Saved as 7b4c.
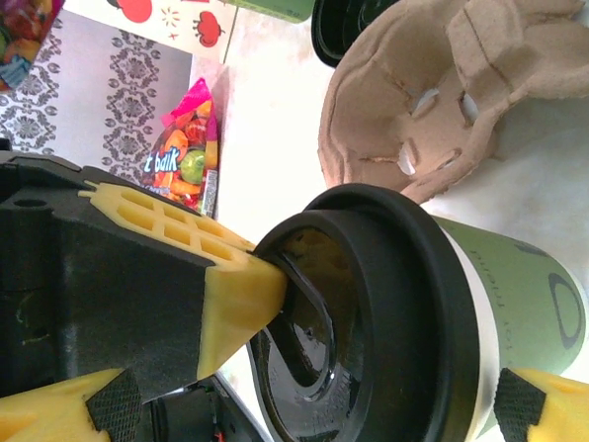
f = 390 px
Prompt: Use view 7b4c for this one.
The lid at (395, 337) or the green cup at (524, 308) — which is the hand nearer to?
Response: lid

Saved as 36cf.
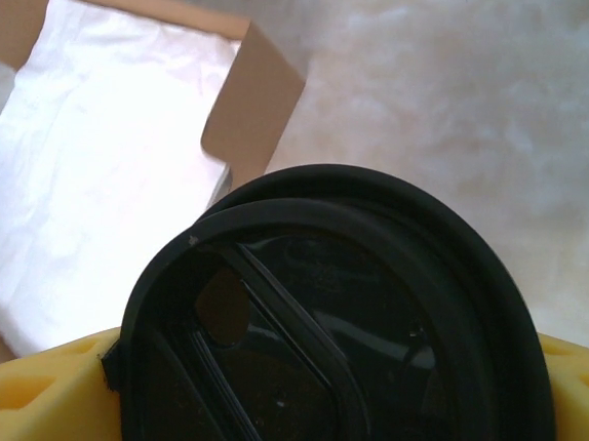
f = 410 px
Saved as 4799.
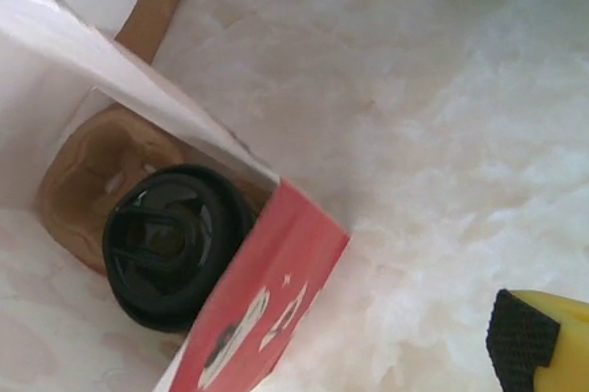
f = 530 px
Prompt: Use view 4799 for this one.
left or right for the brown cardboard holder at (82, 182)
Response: left

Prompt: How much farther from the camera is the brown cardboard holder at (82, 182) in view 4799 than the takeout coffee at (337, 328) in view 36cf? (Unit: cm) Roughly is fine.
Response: 32

